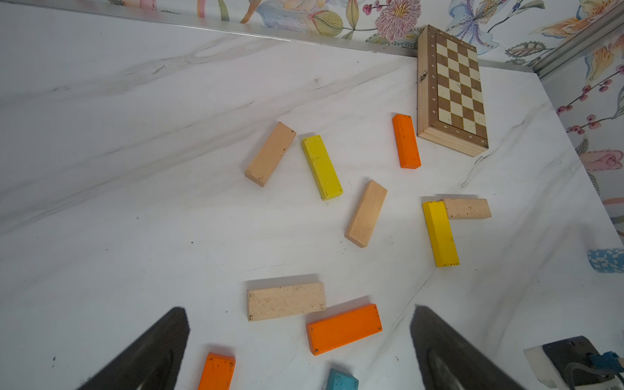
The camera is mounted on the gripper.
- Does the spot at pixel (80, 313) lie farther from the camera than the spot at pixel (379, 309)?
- nope
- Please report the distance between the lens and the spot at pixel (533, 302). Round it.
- roughly 0.39 metres
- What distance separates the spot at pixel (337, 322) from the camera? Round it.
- roughly 0.28 metres
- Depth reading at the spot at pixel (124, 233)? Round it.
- roughly 0.25 metres
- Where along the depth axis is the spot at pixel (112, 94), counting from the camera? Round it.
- roughly 0.29 metres
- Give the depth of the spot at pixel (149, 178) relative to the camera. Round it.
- roughly 0.27 metres
